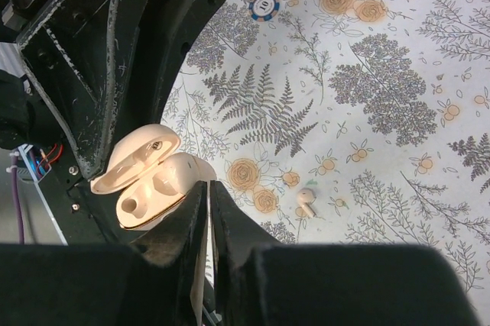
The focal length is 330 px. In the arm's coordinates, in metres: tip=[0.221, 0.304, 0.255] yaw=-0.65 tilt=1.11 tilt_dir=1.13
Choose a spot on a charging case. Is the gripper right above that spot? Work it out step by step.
Charging case: pixel (156, 175)
Where the gripper would land: (293, 201)
Error right in the image ≈ -0.028 m
Error up in the image ≈ 0.007 m
Image right, in the arm's axes = (cos(yaw), sin(yaw)) = (cos(-0.65), sin(-0.65)) = (0.796, -0.605)
Image up, in the arm's axes = (-sin(yaw), cos(yaw)) = (0.605, 0.796)
Move = error right × image right + error up × image up = -0.028 × (0.796, -0.605) + 0.007 × (0.605, 0.796) = (-0.018, 0.023) m
New position = tip + move = (0.221, 0.304) + (-0.018, 0.023) = (0.203, 0.327) m
Length of the move = √((-0.018)² + 0.023²) = 0.029 m
Lined up (within 0.02 m)? 0.029 ≥ 0.02, so no
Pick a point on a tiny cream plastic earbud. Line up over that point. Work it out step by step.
Tiny cream plastic earbud: pixel (305, 195)
Where the gripper would land: (293, 201)
Error right in the image ≈ 0.014 m
Error up in the image ≈ 0.005 m
Image right, in the arm's axes = (cos(yaw), sin(yaw)) = (cos(-0.65), sin(-0.65)) = (0.796, -0.605)
Image up, in the arm's axes = (-sin(yaw), cos(yaw)) = (0.605, 0.796)
Move = error right × image right + error up × image up = 0.014 × (0.796, -0.605) + 0.005 × (0.605, 0.796) = (0.014, -0.004) m
New position = tip + move = (0.221, 0.304) + (0.014, -0.004) = (0.235, 0.300) m
Length of the move = √(0.014² + (-0.004)²) = 0.015 m
Lined up before moving (within 0.02 m)? 0.015 < 0.02, so yes
